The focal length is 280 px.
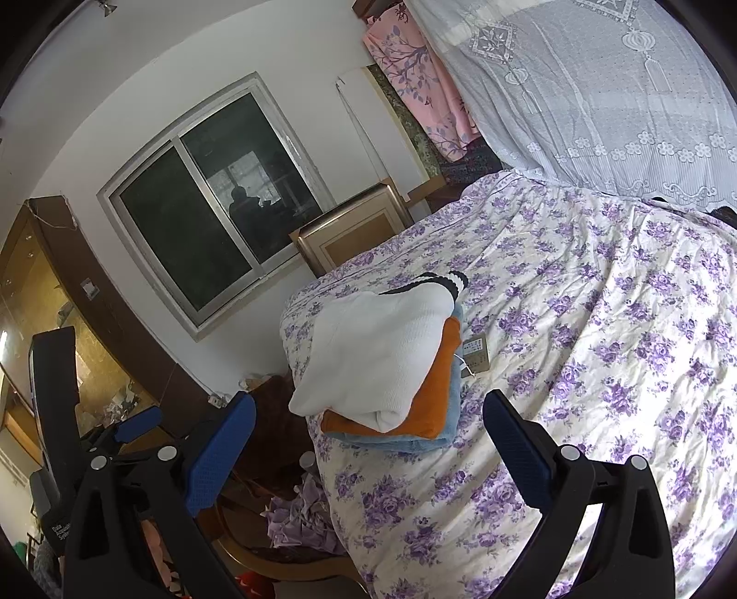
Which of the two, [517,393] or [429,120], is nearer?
[517,393]

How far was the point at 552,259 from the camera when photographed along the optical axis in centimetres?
51.4

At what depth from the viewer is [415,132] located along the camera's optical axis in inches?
53.28

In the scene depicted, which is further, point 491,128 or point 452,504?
point 491,128

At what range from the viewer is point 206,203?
1.279 meters

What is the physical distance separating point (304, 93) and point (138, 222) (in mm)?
1177

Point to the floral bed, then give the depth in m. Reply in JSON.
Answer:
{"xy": [599, 350], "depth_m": 0.296}

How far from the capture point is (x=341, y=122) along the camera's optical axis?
127.5 centimetres

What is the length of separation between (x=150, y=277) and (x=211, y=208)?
1.776 ft

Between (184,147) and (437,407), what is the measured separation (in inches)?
66.96

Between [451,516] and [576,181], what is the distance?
0.956 meters

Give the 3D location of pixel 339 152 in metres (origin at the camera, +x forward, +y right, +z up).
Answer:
(1.335, -0.169, 0.859)

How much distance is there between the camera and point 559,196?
2.169 feet

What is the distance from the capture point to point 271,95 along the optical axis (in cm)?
112.9

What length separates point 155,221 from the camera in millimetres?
1196

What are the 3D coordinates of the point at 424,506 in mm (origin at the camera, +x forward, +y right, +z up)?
(266, 62, -221)

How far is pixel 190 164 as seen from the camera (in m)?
1.159

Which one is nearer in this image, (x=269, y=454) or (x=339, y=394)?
(x=339, y=394)
